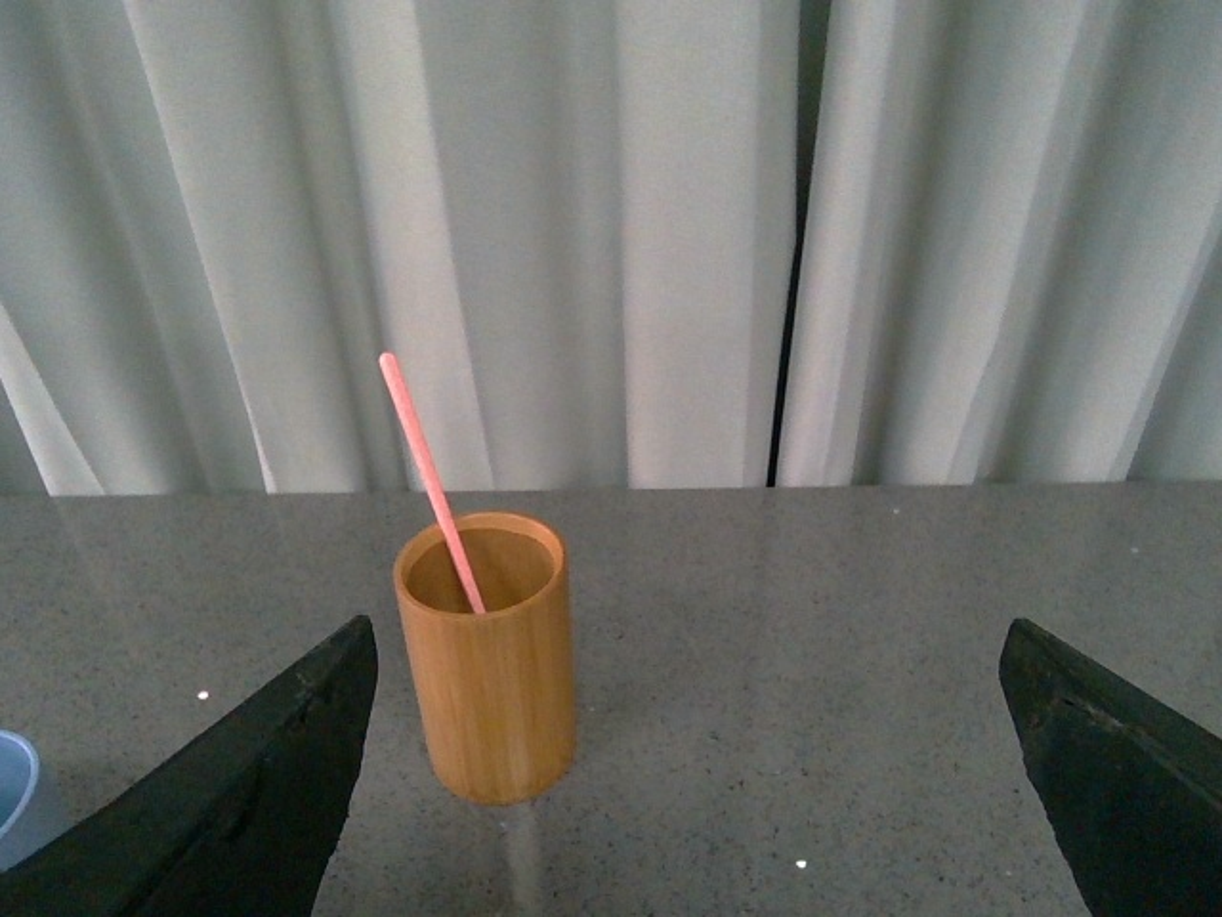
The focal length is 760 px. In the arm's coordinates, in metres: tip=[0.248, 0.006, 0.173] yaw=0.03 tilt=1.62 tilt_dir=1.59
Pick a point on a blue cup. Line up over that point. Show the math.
Blue cup: at (31, 810)
Spot straight below the gripper: below the picture
Offset right in the picture ≈ -0.229 m
Offset up in the picture ≈ 0.114 m
Picture right, in the arm's axes = (cos(yaw), sin(yaw)) = (cos(0.03), sin(0.03)) = (1.000, 0.030)
Picture up, in the arm's axes = (-sin(yaw), cos(yaw)) = (-0.030, 1.000)
Move = offset right × picture right + offset up × picture up = -0.229 × (1.000, 0.030) + 0.114 × (-0.030, 1.000) = (-0.232, 0.107) m
Goal = tip + move = (0.248, 0.006) + (-0.232, 0.107) = (0.016, 0.113) m
Length of the move = √((-0.232)² + 0.107²) = 0.255 m
Lined up before moving (within 0.02 m)? 0.255 ≥ 0.02, so no
